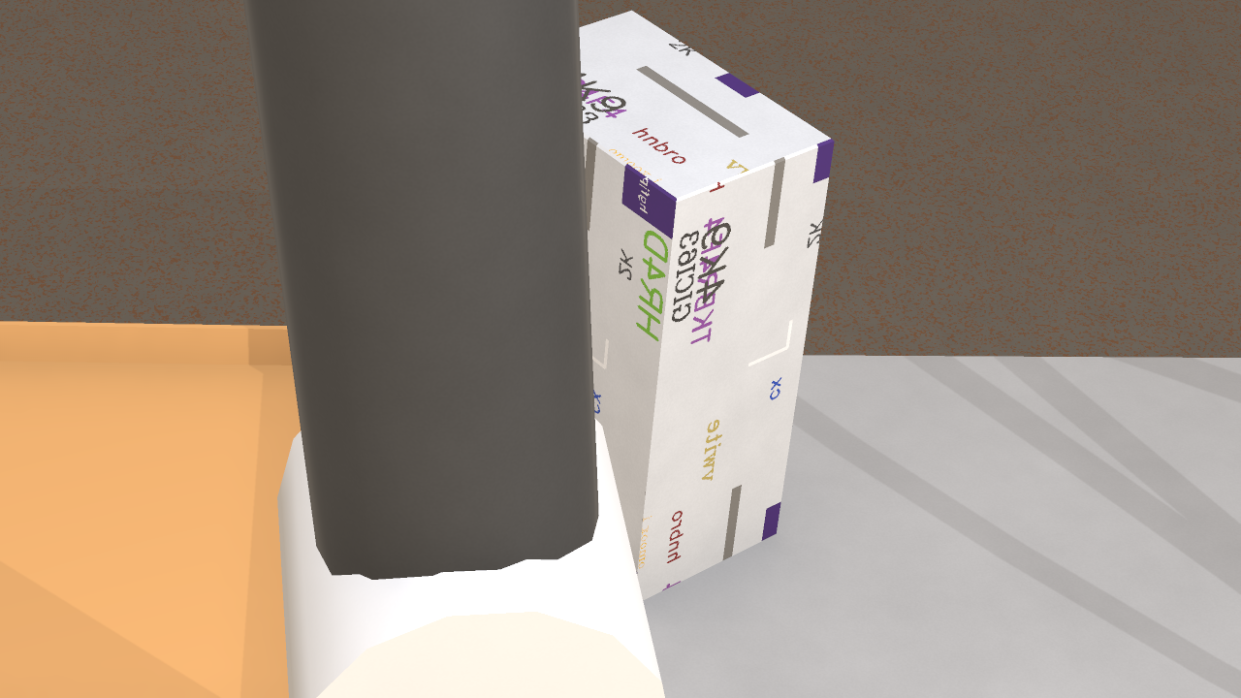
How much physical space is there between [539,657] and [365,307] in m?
0.10

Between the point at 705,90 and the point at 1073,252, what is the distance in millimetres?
1851

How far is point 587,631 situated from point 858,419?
1.257ft

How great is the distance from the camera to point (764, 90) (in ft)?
9.27

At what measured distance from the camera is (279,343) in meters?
0.93

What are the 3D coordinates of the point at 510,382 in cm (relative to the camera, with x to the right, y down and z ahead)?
(-2.5, 0.8, 54.7)

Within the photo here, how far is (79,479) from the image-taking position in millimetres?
871

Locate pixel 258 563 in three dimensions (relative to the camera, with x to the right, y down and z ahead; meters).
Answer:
(-0.125, 0.074, 0.842)

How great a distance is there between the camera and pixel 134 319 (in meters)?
2.37

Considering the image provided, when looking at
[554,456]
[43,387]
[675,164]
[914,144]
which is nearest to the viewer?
[554,456]

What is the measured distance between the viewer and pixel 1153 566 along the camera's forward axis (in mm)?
881

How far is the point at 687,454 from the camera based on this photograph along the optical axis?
32.17 inches

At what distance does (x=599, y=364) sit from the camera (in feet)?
2.65

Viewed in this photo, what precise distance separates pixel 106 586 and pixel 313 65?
375 mm

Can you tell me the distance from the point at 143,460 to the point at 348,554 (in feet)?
1.04

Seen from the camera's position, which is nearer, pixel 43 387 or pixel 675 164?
pixel 675 164

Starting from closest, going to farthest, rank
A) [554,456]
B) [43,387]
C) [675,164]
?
1. [554,456]
2. [675,164]
3. [43,387]

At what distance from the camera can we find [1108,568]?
87.9 centimetres

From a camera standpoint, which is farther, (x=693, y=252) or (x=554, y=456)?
(x=693, y=252)

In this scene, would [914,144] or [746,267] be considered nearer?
[746,267]

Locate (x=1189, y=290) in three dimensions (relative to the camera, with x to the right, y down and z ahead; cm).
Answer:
(59.7, -6.2, 255.2)

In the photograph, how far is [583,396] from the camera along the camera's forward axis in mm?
572
